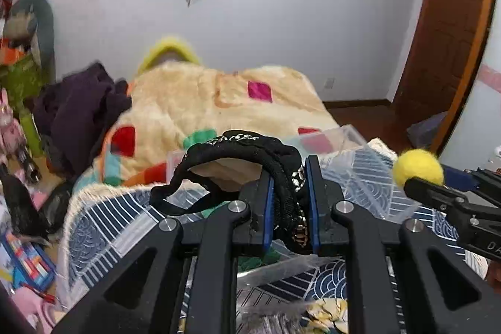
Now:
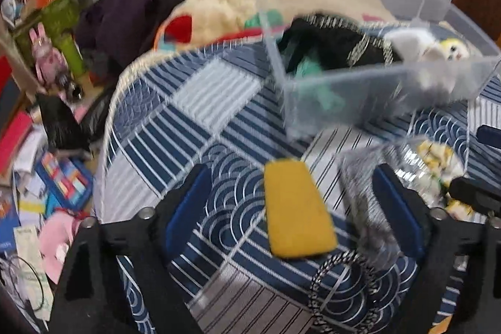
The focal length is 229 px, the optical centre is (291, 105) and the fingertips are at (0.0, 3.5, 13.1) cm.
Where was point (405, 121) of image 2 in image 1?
[307, 278]
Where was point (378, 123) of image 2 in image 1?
[279, 283]
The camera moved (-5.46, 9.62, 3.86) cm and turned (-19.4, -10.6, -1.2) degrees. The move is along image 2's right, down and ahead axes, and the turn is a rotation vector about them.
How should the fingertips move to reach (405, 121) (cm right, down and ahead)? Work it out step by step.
Same point in image 1: (307, 278)
Lens distortion: too large to triangulate
Depth ≈ 19.7 cm
Right of the camera ≈ 10.7 cm
Down from the camera ≈ 1.5 cm
From the fingertips = (right, down, depth) - fingertips = (10.7, 1.5, 19.7) - (0.0, 3.5, 13.1) = (10.7, -2.0, 6.6) cm
Between the fingers? no
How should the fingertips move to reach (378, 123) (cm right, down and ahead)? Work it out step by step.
Same point in image 1: (279, 283)
Lens distortion: too large to triangulate
Depth ≈ 19.6 cm
Right of the camera ≈ 7.8 cm
Down from the camera ≈ 1.6 cm
From the fingertips = (right, down, depth) - fingertips = (7.8, 1.6, 19.6) - (0.0, 3.5, 13.1) = (7.8, -1.9, 6.5) cm
Between the fingers? no
